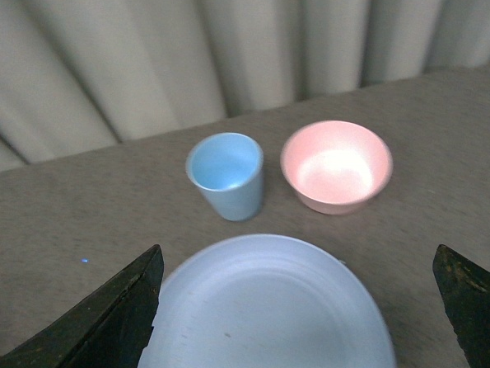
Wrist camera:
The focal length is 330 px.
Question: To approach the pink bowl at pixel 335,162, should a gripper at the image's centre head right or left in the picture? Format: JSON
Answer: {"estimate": "right"}

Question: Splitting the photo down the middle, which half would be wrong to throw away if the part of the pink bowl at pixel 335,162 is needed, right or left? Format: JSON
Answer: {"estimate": "right"}

